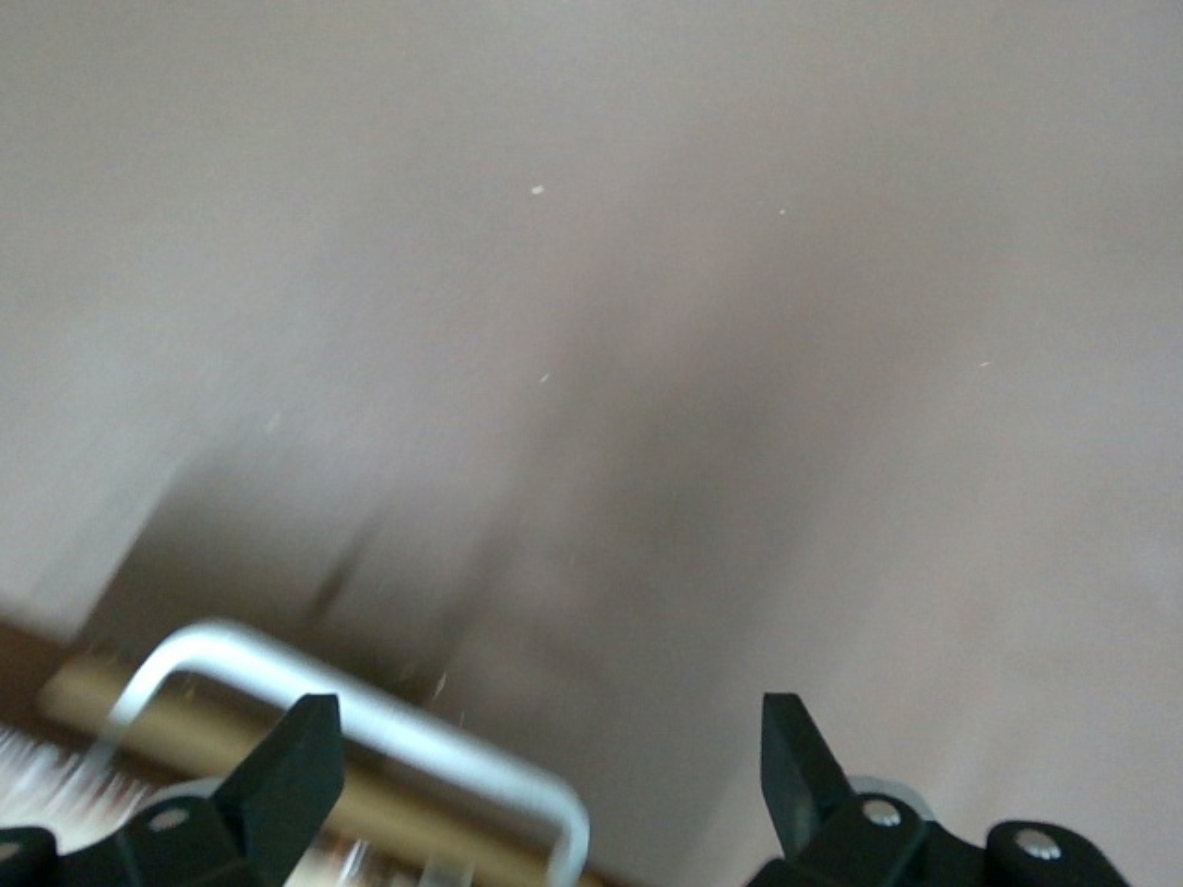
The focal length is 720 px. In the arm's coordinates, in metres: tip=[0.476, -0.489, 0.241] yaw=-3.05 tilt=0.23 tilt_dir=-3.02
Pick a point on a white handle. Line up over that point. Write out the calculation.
White handle: at (215, 647)
Going straight down, the gripper lands at: (480, 528)
Error right in the image: about -0.108 m
Error up in the image: about -0.019 m
Image right, in the arm's axes = (cos(yaw), sin(yaw)) = (cos(-3.05), sin(-3.05)) = (-0.996, -0.091)
Image up, in the arm's axes = (-sin(yaw), cos(yaw)) = (0.091, -0.996)
Move = error right * image right + error up * image up = -0.108 * (-0.996, -0.091) + (-0.019) * (0.091, -0.996) = (0.106, 0.029) m
New position = tip + move = (0.476, -0.489) + (0.106, 0.029) = (0.582, -0.460) m
Length of the move = sqrt(0.106^2 + 0.029^2) = 0.110 m
Lined up to begin with (within 0.02 m)? 0.110 >= 0.02, so no
